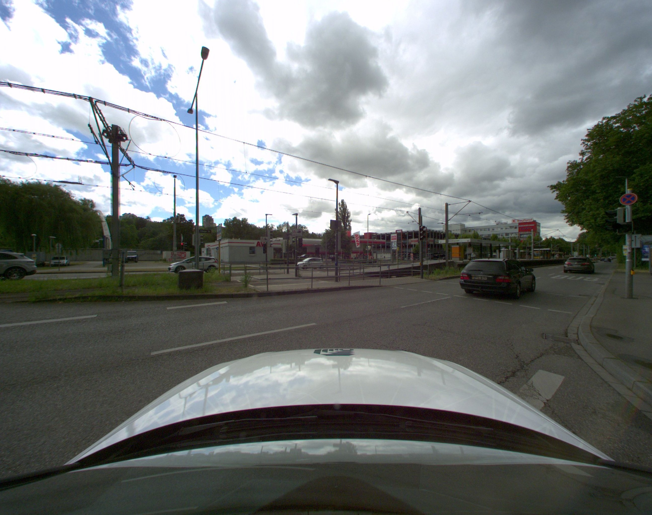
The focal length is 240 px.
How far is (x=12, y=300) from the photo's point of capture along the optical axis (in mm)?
7699

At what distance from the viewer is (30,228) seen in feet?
135

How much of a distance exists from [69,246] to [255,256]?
102 feet

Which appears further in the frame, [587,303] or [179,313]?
[587,303]

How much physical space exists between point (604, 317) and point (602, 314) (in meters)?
0.83

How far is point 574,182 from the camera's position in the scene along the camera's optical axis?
112 ft

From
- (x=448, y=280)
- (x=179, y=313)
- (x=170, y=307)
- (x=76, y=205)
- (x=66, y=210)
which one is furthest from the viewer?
(x=76, y=205)

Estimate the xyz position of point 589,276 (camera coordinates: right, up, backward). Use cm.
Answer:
(1927, -153, -1814)

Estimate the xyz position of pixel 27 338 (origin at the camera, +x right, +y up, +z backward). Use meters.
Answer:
(-5.43, -1.46, -4.37)

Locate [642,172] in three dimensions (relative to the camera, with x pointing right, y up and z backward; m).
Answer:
(34.41, 9.15, -26.92)

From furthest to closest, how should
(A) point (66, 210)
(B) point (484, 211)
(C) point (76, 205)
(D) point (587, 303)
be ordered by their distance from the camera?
(C) point (76, 205)
(A) point (66, 210)
(B) point (484, 211)
(D) point (587, 303)

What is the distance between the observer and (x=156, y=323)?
5.39 meters

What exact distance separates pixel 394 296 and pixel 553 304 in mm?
5009

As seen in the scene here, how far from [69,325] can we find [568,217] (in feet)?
176

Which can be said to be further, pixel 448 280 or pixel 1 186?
pixel 1 186

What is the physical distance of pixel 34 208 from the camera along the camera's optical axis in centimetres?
3800

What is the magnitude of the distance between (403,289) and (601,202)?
37342mm

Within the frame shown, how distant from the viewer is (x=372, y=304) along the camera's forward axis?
25.3ft

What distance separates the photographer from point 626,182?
28.3 metres

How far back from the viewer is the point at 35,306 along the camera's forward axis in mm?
6852

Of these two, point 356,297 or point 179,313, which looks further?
point 356,297

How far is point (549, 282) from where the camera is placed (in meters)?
14.1

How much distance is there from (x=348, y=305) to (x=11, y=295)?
1207 cm
